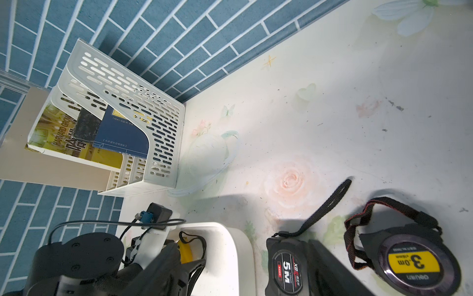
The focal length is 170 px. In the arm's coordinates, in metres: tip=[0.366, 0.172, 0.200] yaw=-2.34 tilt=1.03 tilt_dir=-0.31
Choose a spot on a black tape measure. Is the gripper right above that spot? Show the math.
Black tape measure: at (406, 253)
Spot straight below the gripper: (319, 239)
Error right in the picture ≈ 0.085 m
Error up in the picture ≈ -0.009 m
Picture right, in the arm's axes = (cos(yaw), sin(yaw)) = (cos(-2.34), sin(-2.34)) = (-0.696, -0.718)
Picture up, in the arm's axes = (-sin(yaw), cos(yaw)) = (0.718, -0.696)
Move = error right × picture right + error up × picture up = 0.085 × (-0.696, -0.718) + (-0.009) × (0.718, -0.696) = (-0.066, -0.055) m
Target = tip + move = (0.366, 0.172) + (-0.066, -0.055) = (0.300, 0.117) m
Distance to move = √((-0.066)² + (-0.055)²) = 0.086 m
Lined up (within 0.02 m)? 0.086 ≥ 0.02, so no
